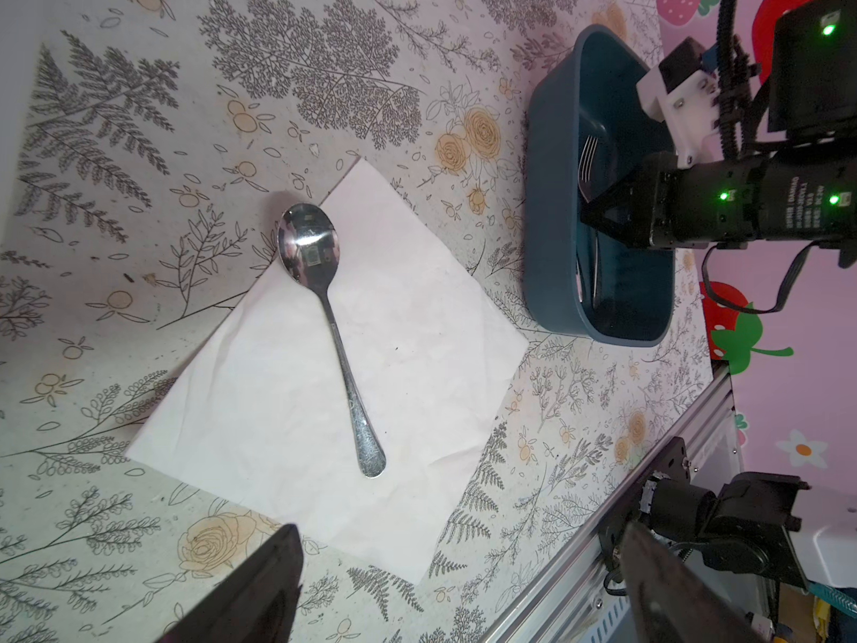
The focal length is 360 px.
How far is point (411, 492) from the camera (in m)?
0.257
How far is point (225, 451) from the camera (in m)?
0.186
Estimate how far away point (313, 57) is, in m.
0.223
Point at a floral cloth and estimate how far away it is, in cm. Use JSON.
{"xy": [206, 112], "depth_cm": 19.0}
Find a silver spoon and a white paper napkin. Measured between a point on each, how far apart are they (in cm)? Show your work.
Silver spoon: at (306, 235), depth ≈ 19.9 cm
White paper napkin: at (245, 432), depth ≈ 19.3 cm
Difference across the image ≈ 10.4 cm
Depth difference = 19.9 - 19.3 = 0.6 cm
Straight-line distance = sqrt(difference across the image^2 + depth difference^2) = sqrt(10.4^2 + 0.6^2) = 10.4 cm
